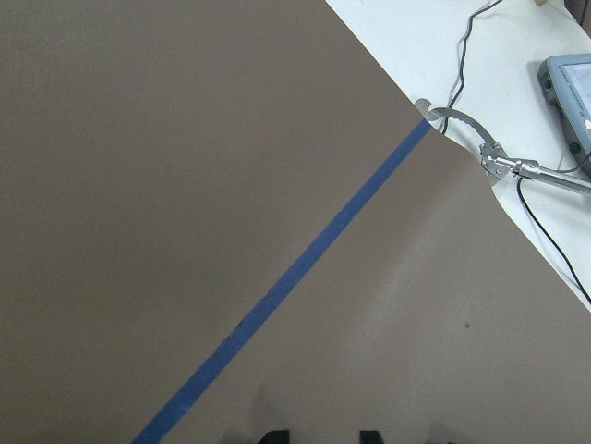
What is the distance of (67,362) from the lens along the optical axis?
19.5cm

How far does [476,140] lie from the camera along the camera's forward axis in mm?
554

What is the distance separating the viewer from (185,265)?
233 millimetres

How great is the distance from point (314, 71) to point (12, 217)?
220 millimetres

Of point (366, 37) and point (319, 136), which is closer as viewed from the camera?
point (319, 136)

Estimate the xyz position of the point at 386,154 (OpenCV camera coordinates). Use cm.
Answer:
(6.9, -5.4, 32.9)

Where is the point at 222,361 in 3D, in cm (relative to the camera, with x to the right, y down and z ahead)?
(-3.9, 7.2, 22.6)

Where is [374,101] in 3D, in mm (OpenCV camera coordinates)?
(62, -98, 341)

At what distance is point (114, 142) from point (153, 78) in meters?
0.051

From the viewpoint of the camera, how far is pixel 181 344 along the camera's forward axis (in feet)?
0.719

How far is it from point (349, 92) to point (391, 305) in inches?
6.42

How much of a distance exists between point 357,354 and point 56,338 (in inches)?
6.47

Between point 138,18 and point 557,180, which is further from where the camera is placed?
point 557,180

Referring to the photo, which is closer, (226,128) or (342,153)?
(226,128)

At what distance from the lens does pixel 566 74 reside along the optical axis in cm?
66.7

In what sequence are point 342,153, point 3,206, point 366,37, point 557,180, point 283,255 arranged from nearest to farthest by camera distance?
point 3,206
point 283,255
point 342,153
point 366,37
point 557,180

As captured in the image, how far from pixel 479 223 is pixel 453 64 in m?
0.333

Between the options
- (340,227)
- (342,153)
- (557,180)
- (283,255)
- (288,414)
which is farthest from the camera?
(557,180)

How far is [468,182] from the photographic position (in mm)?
356

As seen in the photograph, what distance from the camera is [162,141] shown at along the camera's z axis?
0.250 metres

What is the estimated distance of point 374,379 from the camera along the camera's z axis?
26.3cm

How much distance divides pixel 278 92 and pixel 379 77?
0.100m

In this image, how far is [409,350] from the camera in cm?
28.2
